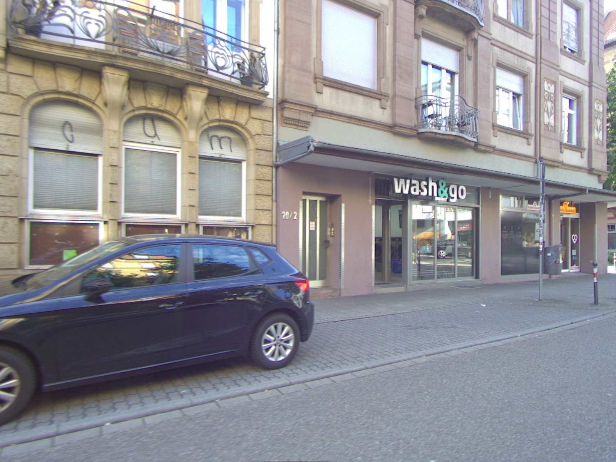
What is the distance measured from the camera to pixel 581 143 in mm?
16235

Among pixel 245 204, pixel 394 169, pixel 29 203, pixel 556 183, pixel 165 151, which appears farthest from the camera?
pixel 556 183

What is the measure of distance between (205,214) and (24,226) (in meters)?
3.09

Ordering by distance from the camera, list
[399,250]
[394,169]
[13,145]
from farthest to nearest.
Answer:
1. [399,250]
2. [394,169]
3. [13,145]

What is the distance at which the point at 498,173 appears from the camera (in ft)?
35.9

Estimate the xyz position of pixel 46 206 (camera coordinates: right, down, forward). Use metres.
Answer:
(-4.46, -0.41, 6.34)

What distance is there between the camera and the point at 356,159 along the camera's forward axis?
8463 mm

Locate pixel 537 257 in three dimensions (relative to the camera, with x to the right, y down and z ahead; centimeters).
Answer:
(554, 61, 933)

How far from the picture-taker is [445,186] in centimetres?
1054

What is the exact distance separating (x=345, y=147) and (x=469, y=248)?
6.53m

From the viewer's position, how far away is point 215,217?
7979mm

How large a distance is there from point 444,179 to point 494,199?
2416 mm

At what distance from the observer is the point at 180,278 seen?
3.64 m

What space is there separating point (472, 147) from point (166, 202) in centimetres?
957

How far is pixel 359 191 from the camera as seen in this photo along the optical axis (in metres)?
9.55

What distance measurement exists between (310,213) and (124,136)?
4.84 m

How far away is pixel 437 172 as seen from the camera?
10149 mm

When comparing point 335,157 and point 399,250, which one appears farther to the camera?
point 399,250

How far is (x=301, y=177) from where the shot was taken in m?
8.67

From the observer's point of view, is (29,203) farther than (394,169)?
No

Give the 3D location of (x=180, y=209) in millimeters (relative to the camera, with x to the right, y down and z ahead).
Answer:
(-2506, -411, 7356)

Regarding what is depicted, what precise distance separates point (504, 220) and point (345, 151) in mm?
7756

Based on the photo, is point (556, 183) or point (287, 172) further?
point (556, 183)
